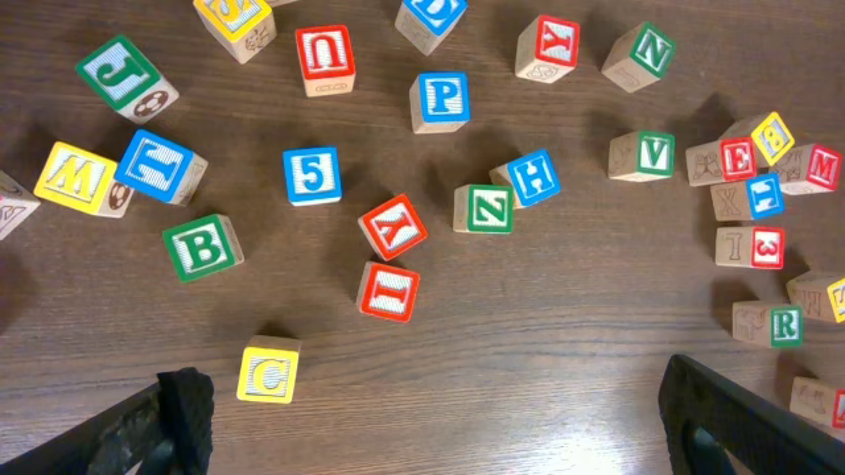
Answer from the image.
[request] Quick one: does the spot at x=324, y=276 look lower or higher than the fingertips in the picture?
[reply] higher
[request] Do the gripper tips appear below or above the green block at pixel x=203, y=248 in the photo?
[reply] below
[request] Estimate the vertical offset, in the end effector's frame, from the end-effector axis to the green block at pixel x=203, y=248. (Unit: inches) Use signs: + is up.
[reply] -1.4
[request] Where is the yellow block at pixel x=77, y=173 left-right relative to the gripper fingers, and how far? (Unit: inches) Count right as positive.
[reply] -7.0
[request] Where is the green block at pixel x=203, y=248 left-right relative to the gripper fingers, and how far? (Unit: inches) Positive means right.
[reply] -4.7
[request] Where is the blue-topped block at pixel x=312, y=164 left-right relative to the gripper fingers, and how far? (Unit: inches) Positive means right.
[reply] -2.5
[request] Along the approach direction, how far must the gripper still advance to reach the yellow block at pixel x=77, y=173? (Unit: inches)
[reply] 5.5
